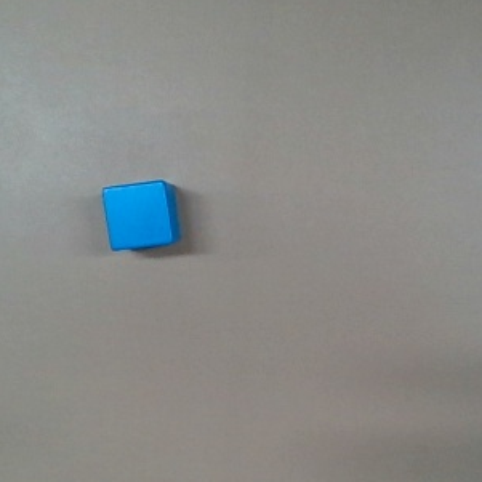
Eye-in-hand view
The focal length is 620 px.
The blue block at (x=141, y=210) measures 56 mm across.
